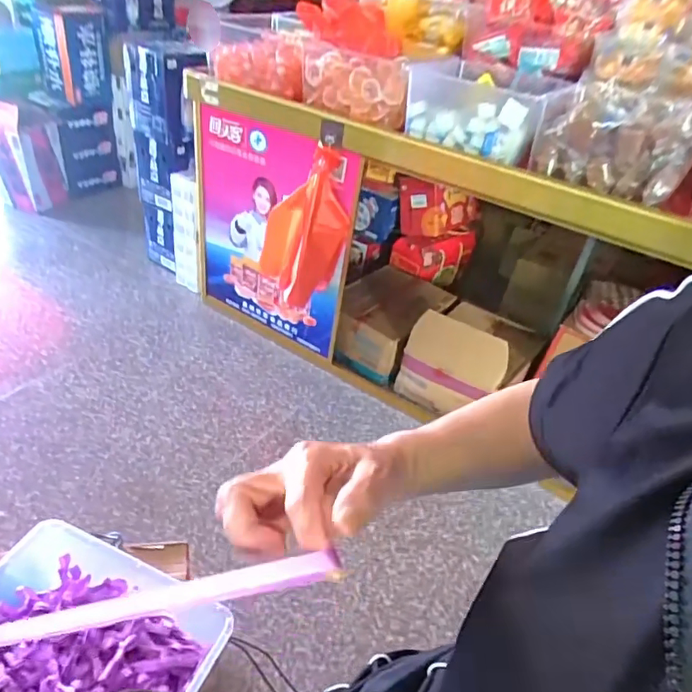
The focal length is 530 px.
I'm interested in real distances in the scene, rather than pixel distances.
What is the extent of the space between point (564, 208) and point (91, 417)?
1275 mm

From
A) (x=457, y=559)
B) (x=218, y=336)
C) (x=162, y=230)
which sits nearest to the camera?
(x=457, y=559)

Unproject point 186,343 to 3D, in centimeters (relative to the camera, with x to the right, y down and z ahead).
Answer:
(-53.3, -0.5, 172.9)

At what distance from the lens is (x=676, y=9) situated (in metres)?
1.463

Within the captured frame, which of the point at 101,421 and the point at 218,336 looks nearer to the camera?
the point at 101,421

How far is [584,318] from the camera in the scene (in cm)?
155.2

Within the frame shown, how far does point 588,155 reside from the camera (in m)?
1.133

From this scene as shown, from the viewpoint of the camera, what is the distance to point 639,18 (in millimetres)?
1481

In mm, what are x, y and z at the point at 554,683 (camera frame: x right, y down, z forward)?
(85, 138, 216)

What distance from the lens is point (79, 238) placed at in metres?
2.341

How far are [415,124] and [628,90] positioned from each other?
0.494 meters

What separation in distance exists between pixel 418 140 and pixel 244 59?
556 millimetres

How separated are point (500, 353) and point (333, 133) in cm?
71.3

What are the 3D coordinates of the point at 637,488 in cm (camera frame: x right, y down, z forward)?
(11.9, 5.9, 22.5)

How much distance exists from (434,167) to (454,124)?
144 mm

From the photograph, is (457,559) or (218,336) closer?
(457,559)

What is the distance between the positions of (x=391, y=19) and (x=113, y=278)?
1309 mm

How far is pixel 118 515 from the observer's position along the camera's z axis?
1.155 m

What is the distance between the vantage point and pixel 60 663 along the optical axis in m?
0.553

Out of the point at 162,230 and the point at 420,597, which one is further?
the point at 162,230

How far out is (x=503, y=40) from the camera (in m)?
1.477

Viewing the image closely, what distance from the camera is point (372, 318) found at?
1716 mm

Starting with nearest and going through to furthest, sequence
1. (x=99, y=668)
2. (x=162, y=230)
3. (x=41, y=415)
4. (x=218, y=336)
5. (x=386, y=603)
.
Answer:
1. (x=99, y=668)
2. (x=386, y=603)
3. (x=41, y=415)
4. (x=218, y=336)
5. (x=162, y=230)
